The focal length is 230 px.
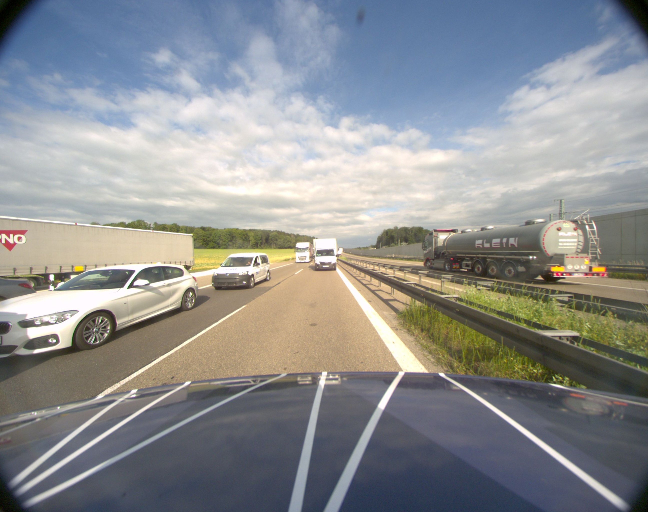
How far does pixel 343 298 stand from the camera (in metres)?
8.39

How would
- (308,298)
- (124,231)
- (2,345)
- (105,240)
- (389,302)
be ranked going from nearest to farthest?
1. (2,345)
2. (389,302)
3. (308,298)
4. (105,240)
5. (124,231)

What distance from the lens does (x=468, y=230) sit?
20.0 m

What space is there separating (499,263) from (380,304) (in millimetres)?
10485

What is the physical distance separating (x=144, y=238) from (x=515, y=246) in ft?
86.0

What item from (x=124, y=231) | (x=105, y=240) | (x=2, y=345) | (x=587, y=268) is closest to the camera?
(x=2, y=345)

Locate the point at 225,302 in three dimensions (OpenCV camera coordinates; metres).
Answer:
(-3.71, 1.63, 8.41)

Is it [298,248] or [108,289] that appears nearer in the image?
[108,289]

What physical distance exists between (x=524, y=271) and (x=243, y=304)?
13.8 metres

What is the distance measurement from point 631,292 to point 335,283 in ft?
41.2

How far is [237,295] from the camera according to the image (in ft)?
32.3

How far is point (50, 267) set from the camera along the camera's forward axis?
13.5 meters

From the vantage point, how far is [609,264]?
28.2 ft

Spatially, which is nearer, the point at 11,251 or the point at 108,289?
the point at 108,289

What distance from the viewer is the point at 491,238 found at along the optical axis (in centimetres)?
1450

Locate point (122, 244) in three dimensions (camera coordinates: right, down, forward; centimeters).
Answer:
(-1532, -108, 1717)

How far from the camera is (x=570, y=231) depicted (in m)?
9.86

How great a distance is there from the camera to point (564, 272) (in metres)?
10.1

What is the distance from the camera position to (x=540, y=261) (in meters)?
11.0

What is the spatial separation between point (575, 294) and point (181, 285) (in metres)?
14.5

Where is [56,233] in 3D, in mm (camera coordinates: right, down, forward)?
(-16291, -1512, 13778)

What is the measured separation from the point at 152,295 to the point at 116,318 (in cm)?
99

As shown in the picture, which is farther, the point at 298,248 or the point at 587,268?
the point at 298,248
